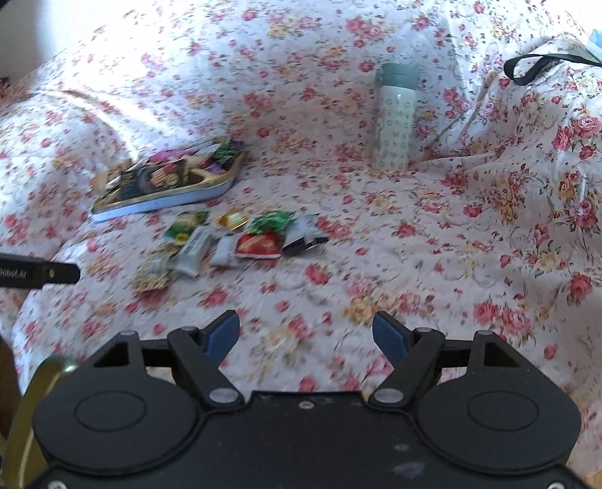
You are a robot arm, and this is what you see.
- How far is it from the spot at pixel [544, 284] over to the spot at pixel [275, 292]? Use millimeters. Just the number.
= 254
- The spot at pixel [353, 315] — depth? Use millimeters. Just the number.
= 240
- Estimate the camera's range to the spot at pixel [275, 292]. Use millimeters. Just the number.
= 269
